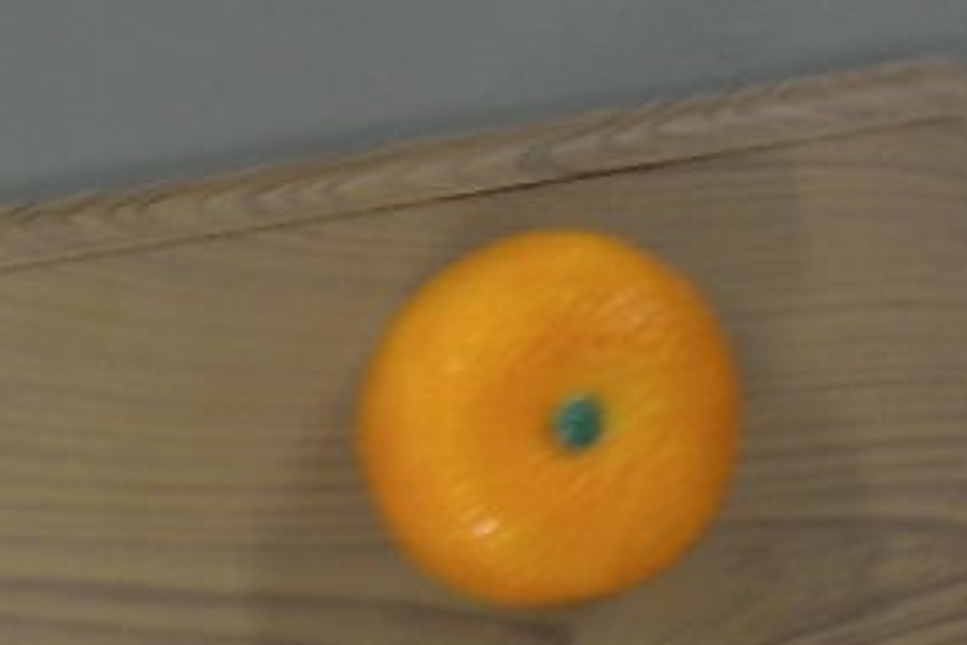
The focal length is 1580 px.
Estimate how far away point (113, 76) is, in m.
0.346
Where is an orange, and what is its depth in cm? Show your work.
Position in the image: (547, 422)
Endpoints: (361, 419), (737, 419)
Apparent size = 737 − 361 = 376 px
True size ≈ 6.9 cm
Depth = focal length × true size ÷ apparent size = 1580 × 6.9 ÷ 376 = 29.0 cm
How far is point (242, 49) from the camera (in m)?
0.346
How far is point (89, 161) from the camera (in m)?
0.346
